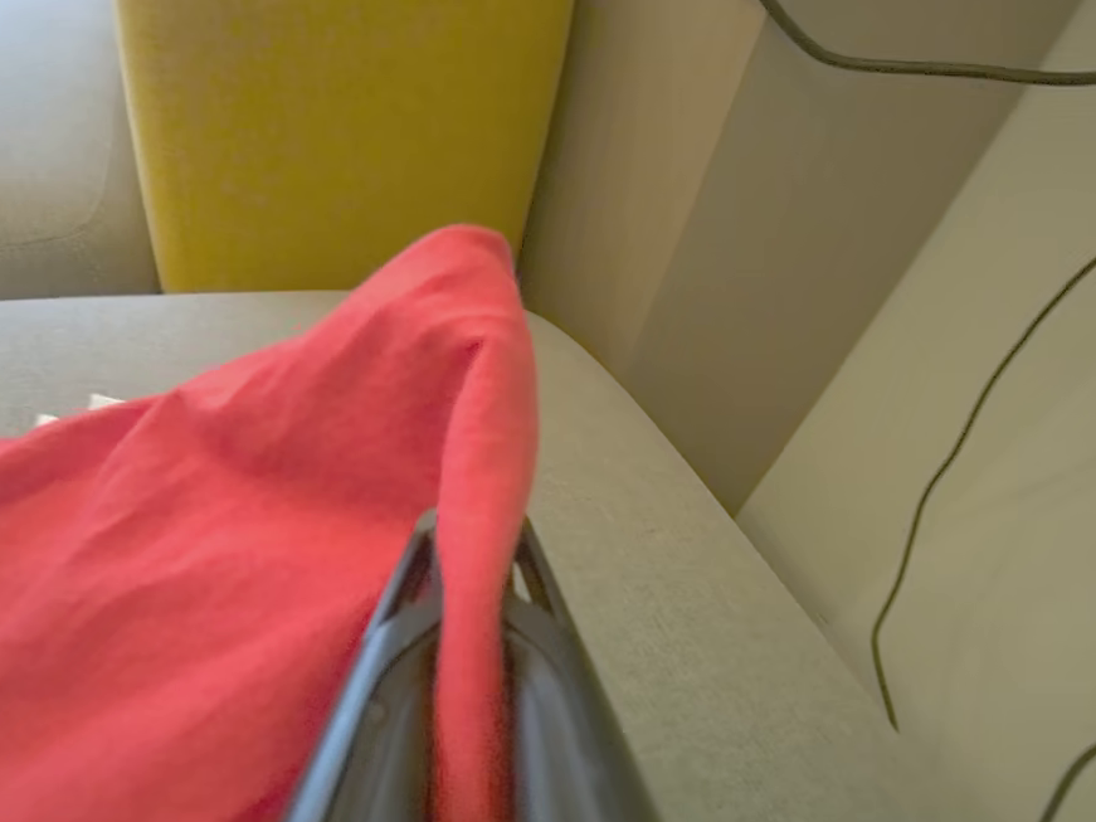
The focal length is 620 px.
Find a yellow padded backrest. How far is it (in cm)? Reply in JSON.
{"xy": [341, 88], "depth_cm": 40.3}
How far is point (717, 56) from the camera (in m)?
0.347
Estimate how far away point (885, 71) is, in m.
0.325
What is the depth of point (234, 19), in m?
0.368
